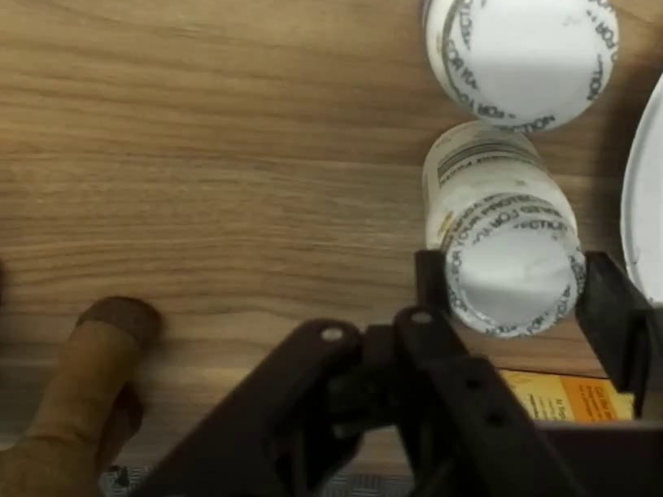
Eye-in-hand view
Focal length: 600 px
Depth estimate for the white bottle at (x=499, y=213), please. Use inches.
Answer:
6 in.
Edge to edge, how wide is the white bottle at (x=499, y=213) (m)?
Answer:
0.04 m.
